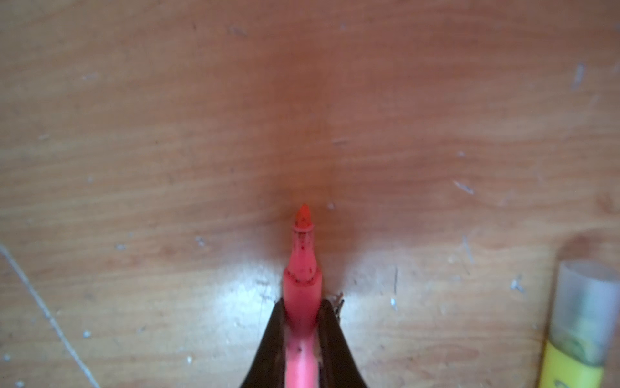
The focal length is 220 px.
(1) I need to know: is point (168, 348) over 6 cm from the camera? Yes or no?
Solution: yes
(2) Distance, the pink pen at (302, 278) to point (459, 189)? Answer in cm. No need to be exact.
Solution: 7
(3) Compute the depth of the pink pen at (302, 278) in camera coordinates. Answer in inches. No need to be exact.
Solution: 3
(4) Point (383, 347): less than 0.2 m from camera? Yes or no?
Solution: yes
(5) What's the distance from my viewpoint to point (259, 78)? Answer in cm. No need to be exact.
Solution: 8
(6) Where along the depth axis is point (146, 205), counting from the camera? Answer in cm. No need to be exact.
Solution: 9
